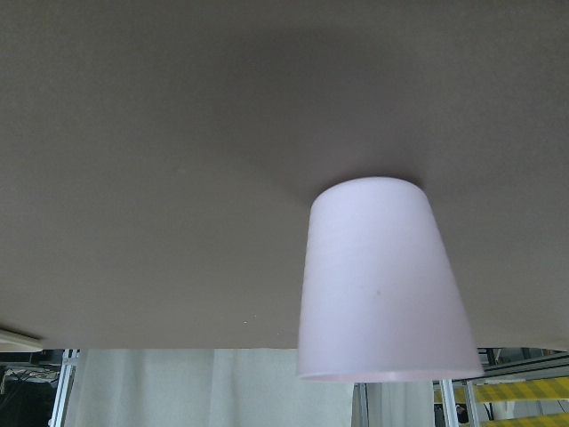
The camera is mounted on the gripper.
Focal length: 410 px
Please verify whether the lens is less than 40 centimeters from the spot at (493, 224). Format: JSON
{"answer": true}
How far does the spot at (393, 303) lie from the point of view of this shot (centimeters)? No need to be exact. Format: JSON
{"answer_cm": 15}
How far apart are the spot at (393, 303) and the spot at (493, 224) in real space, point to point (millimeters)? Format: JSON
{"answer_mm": 124}
